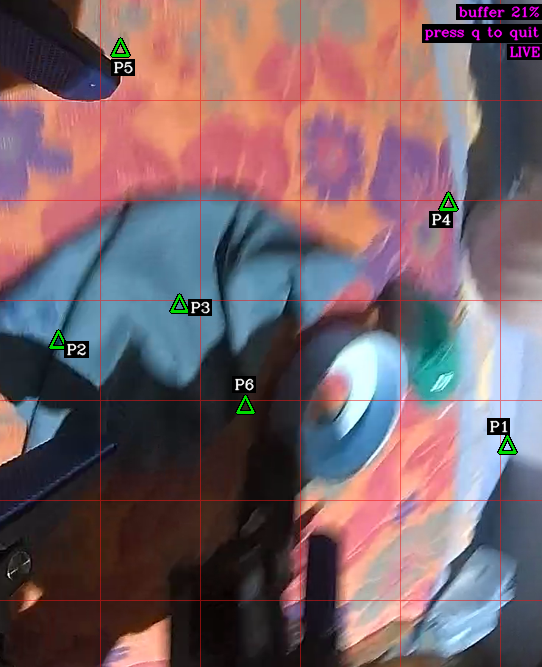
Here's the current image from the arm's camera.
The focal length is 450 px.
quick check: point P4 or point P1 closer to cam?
point P4
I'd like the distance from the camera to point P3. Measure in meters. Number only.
0.140
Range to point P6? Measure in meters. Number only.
0.176
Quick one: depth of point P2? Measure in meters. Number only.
0.121
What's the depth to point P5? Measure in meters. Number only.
0.113
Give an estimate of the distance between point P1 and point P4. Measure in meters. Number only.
0.305
